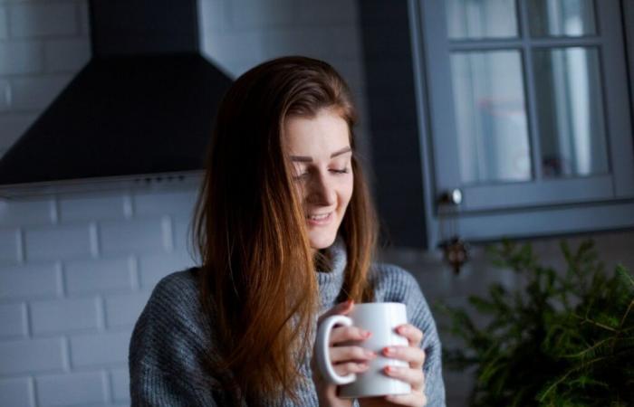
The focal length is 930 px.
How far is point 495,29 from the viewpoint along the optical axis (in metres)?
1.90

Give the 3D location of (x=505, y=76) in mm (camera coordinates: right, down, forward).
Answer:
(388, -261, 1904)

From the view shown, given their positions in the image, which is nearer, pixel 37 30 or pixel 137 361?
pixel 137 361

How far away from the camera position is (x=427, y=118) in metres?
1.86

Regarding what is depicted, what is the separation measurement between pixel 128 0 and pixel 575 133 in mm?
979

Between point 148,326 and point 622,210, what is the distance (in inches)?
42.0

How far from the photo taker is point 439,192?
73.4 inches

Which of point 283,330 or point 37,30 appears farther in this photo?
point 37,30

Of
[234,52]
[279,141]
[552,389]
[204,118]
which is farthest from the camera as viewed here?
[234,52]

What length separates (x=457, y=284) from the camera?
2277 mm

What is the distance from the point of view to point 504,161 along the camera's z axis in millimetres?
1901

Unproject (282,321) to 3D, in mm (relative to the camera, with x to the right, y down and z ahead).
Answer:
(-49, 168, 1313)

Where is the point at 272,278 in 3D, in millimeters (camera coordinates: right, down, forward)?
(-64, 106, 1316)

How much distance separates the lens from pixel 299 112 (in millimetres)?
1301

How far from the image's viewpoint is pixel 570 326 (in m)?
1.62

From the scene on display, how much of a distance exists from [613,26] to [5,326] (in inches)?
58.3

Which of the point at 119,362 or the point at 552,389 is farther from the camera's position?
the point at 119,362

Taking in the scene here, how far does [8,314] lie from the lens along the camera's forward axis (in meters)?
2.10

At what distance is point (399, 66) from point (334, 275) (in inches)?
26.4

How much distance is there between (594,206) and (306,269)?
0.86 metres

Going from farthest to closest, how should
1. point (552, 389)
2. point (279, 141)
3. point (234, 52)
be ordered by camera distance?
point (234, 52) → point (552, 389) → point (279, 141)

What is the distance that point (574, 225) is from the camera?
1928mm

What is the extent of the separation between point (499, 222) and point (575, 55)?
386mm
